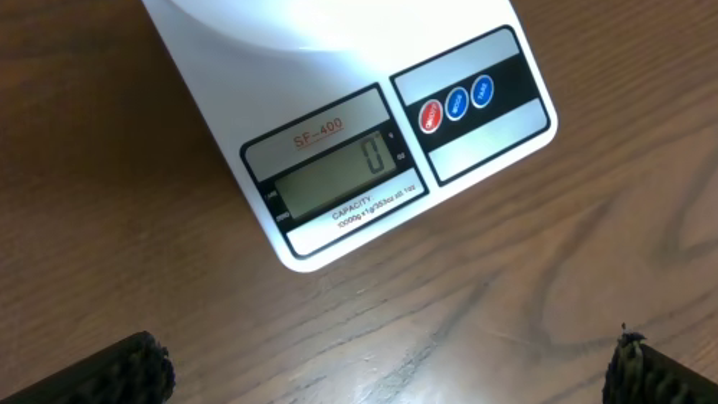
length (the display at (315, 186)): 51 mm
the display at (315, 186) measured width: 20 mm
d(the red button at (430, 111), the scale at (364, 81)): 33 mm
